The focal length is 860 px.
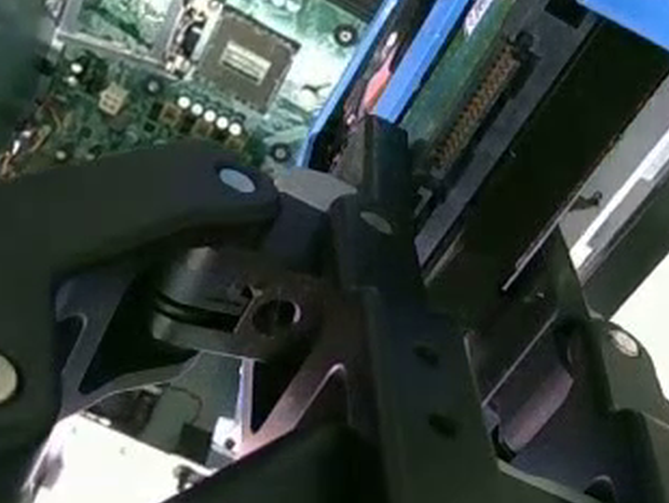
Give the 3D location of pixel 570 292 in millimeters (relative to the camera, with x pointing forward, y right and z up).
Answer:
(134, 38, -7)

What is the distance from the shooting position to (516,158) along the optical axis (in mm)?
130

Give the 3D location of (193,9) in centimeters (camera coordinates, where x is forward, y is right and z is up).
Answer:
(42.4, -6.9, 11.8)

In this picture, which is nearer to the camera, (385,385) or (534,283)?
(385,385)

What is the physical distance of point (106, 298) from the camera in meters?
0.10

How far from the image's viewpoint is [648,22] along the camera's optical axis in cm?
11.7

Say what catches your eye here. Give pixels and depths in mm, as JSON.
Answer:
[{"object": "disk", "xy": [519, 33], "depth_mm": 130}]

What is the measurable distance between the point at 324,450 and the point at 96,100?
0.41 metres

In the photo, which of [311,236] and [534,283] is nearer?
[311,236]

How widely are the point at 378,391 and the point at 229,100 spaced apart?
1.258 feet

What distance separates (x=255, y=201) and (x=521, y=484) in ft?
0.16

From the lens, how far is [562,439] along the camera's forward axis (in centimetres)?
11.4

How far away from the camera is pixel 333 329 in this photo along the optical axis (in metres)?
0.10

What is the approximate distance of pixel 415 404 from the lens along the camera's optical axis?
8.3 cm

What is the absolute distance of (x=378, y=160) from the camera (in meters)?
0.14

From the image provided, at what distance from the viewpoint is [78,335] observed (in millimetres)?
96

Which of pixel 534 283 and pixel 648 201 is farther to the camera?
pixel 648 201
